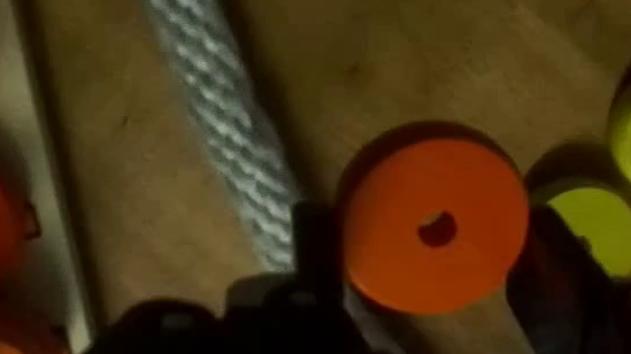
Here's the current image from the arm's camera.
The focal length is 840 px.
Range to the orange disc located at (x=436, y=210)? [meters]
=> 0.154 m
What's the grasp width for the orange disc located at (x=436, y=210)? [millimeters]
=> 35 mm
